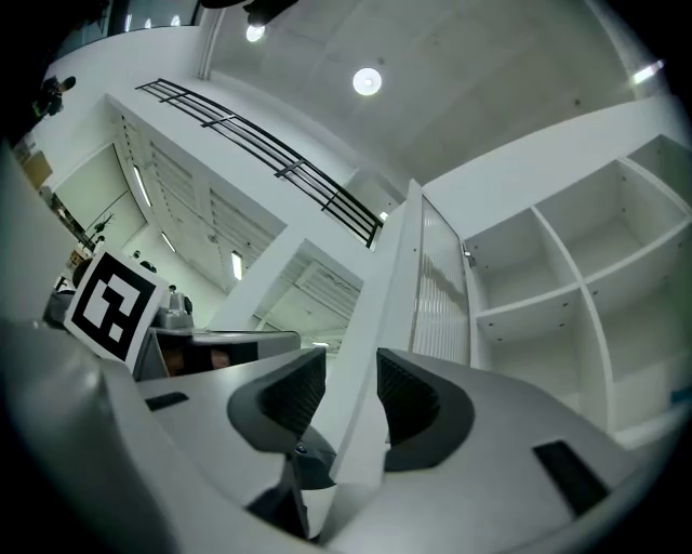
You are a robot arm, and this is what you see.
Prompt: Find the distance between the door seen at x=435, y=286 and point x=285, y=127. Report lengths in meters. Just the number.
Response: 4.15

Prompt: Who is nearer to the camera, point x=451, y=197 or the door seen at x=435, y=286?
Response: door seen at x=435, y=286

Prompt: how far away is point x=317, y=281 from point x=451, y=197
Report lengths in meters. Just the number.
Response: 2.07

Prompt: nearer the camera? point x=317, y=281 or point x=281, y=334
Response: point x=281, y=334

